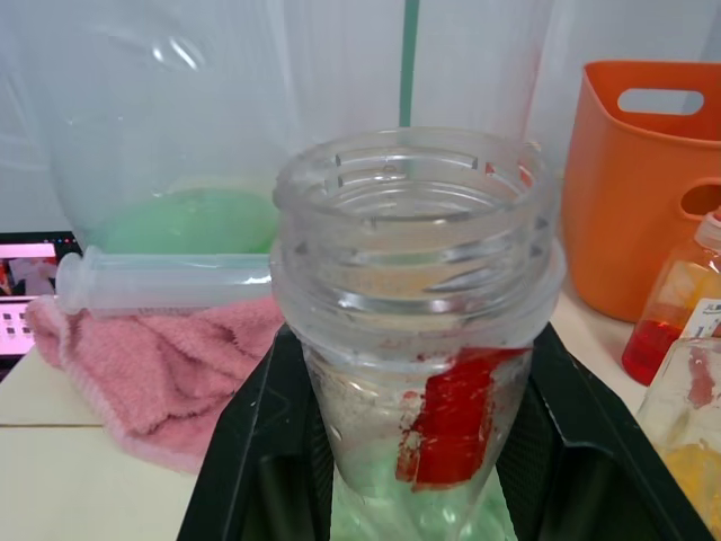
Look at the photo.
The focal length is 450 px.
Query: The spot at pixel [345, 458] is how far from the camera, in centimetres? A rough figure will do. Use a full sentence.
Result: The depth of the spot at pixel [345, 458] is 7 cm.
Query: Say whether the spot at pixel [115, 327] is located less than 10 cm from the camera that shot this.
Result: no
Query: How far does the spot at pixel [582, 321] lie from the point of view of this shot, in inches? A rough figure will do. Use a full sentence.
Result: Relative to the camera, the spot at pixel [582, 321] sits at a depth of 13 in.
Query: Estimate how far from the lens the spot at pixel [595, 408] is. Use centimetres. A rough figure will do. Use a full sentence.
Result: From the lens, the spot at pixel [595, 408] is about 6 cm away.
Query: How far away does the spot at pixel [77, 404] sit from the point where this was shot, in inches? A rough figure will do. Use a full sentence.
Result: Relative to the camera, the spot at pixel [77, 404] sits at a depth of 11 in.
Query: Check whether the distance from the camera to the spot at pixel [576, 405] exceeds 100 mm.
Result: no
